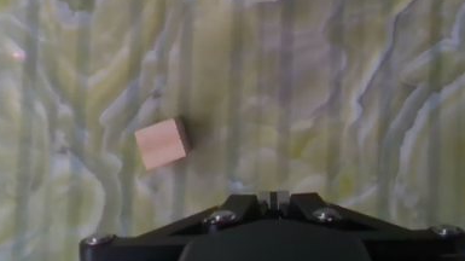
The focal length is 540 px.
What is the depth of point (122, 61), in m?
0.430
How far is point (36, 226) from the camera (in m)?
0.421
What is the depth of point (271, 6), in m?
0.436
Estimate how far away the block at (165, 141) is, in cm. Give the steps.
Physical size ≈ 3.4 cm
Edges: (140, 150), (185, 135)
Size in the image = sqrt((185 - 140)^2 + (150 - 135)^2) = 47 px
Distance from the camera = focal length * physical size / size in the image = 540 * 3.4 / 47 = 39.1 cm
